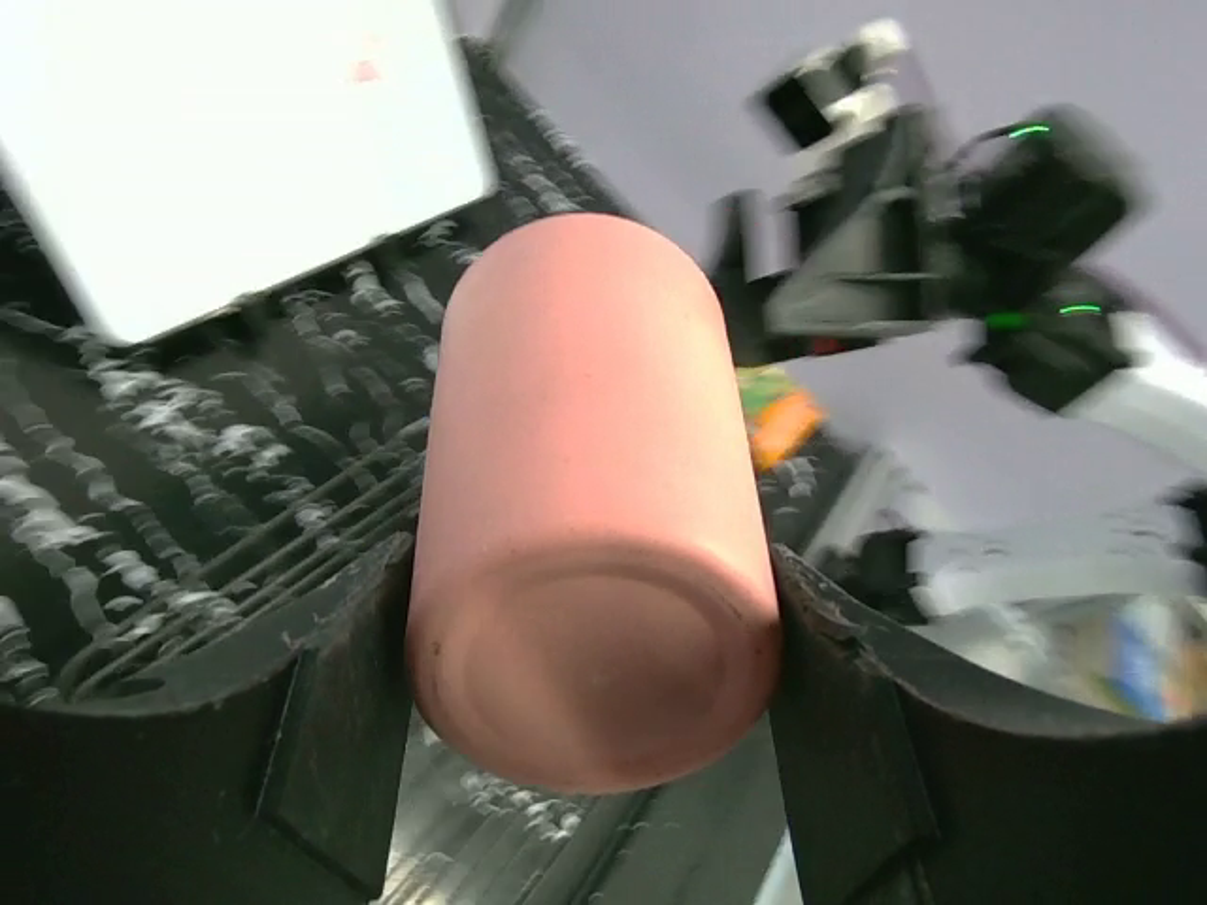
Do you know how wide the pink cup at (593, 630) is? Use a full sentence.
The pink cup at (593, 630) has a width of 2.3 inches.
